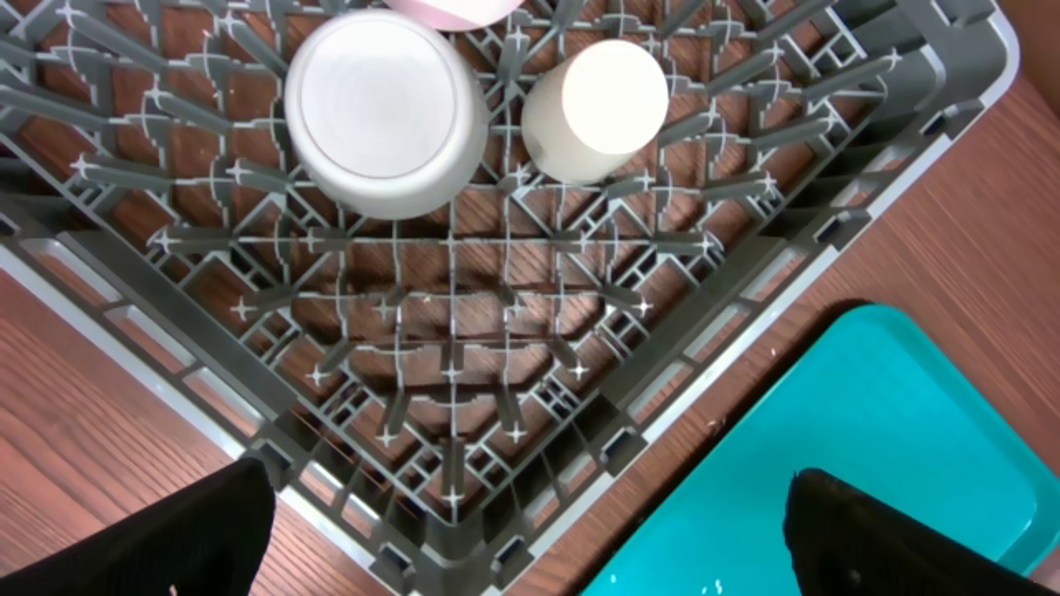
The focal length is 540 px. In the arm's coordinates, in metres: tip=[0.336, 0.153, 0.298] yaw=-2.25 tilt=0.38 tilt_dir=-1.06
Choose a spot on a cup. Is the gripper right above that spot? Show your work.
Cup: at (385, 101)
Spot straight below the gripper: (469, 303)
Offset right in the image ≈ -0.047 m
Offset up in the image ≈ 0.116 m
Image right, in the arm's axes = (cos(yaw), sin(yaw)) = (cos(-2.25), sin(-2.25)) = (-0.628, -0.778)
Image up, in the arm's axes = (-sin(yaw), cos(yaw)) = (0.778, -0.628)
Move = offset right * image right + offset up * image up = -0.047 * (-0.628, -0.778) + 0.116 * (0.778, -0.628) = (0.120, -0.036) m
Goal = tip + move = (0.336, 0.153) + (0.120, -0.036) = (0.456, 0.117) m
Distance to move = sqrt(0.120^2 + (-0.036)^2) = 0.125 m
Lined up (within 0.02 m)? 0.125 >= 0.02, so no
